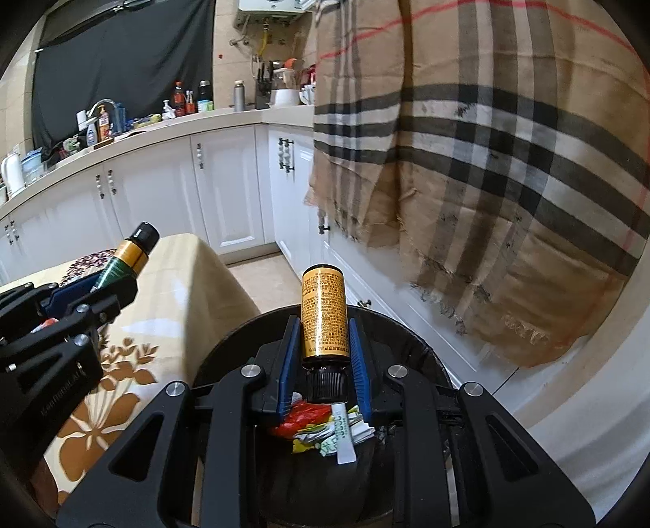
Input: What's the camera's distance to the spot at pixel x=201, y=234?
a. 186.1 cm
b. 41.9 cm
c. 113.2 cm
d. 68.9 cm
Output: c. 113.2 cm
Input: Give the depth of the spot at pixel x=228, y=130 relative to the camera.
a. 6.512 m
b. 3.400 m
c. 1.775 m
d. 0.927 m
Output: d. 0.927 m
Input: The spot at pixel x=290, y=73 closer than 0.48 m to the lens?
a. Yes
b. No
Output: b. No
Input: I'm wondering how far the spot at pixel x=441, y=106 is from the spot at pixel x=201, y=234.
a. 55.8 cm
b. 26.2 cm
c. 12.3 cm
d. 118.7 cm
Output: d. 118.7 cm
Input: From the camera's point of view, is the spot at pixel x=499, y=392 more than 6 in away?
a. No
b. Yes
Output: b. Yes
